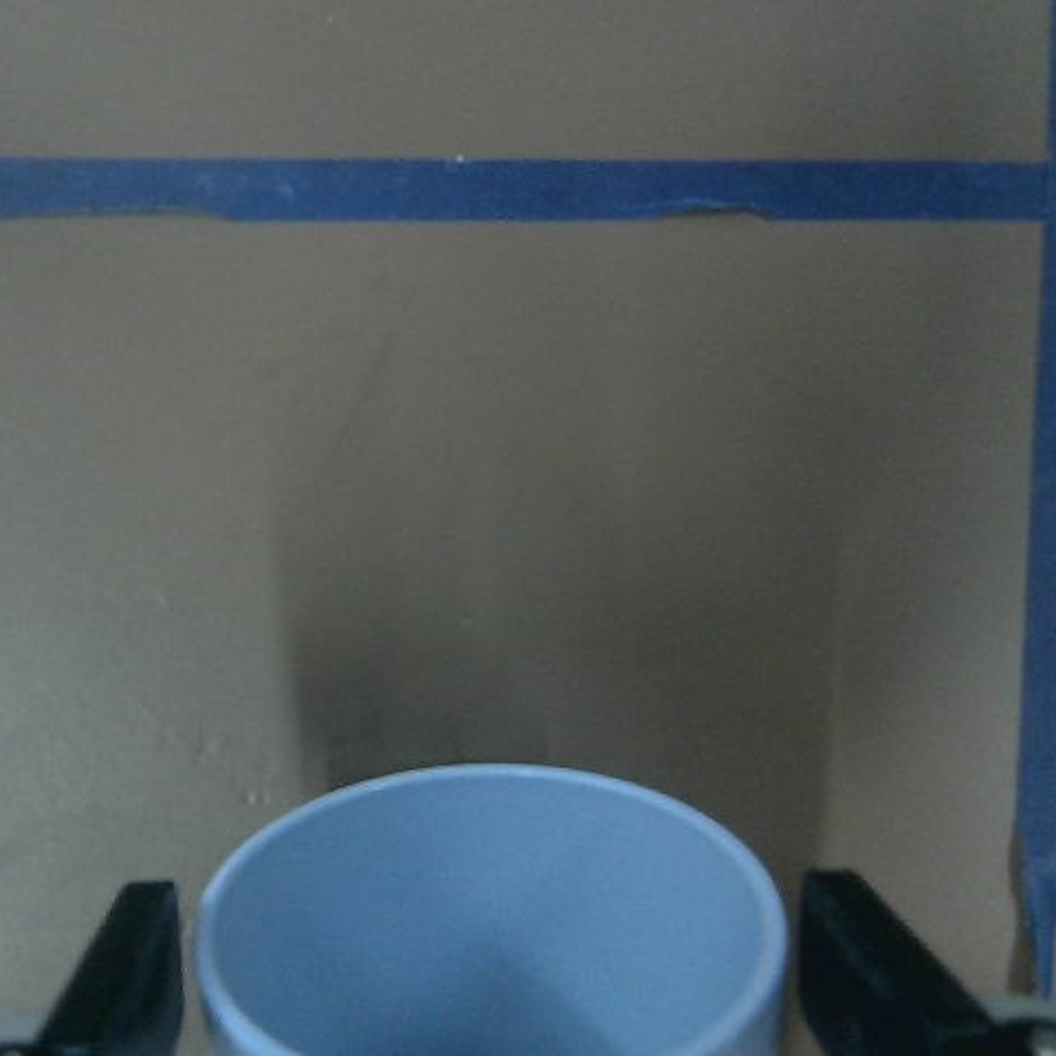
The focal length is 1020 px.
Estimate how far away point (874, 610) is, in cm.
18.5
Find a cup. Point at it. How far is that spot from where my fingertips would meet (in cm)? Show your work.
Where the fingertips would meet: pixel (482, 896), depth ≈ 16.0 cm
Cup: pixel (443, 911), depth ≈ 16.5 cm
Ahead = object depth − fingertip depth = 16.5 − 16.0 = 0.5 cm
Right of the fingertips ≈ -0.6 cm
Down from the fingertips ≈ 0.4 cm
Straight-line distance = √(ahead² + right² + down²) = √(0.5² + (-0.6)² + 0.4²) = 0.9 cm
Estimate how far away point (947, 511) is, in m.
0.184
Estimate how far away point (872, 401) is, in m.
0.180
